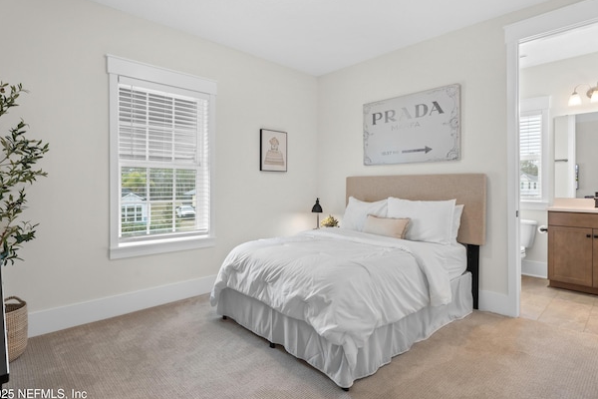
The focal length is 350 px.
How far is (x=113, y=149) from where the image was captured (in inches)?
122

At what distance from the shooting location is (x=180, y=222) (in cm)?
365

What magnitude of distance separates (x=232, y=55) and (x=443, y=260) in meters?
3.09

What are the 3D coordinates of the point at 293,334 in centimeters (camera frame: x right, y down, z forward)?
(-4, 90, 234)

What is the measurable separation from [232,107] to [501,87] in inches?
107

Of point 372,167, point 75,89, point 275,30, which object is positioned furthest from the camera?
point 372,167

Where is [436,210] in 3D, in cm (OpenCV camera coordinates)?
(128, 11, 328)

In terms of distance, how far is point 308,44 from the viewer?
3.86 meters

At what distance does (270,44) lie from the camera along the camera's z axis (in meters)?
3.86

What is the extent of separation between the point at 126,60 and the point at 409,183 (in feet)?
9.97

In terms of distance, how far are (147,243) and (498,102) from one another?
355 centimetres

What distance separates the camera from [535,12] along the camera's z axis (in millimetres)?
3030

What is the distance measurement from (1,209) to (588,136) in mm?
5681

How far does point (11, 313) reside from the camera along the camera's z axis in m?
2.29

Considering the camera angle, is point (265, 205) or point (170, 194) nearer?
point (170, 194)

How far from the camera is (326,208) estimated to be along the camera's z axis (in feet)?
16.0

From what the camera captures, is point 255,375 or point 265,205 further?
point 265,205

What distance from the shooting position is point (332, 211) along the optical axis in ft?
15.8

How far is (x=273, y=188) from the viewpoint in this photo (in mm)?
4448

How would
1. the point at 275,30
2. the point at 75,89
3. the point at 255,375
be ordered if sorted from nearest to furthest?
the point at 255,375
the point at 75,89
the point at 275,30

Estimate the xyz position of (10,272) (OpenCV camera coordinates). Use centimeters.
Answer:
(-217, 55, 262)

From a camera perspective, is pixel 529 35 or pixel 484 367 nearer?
pixel 484 367

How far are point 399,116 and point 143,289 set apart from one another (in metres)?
3.25
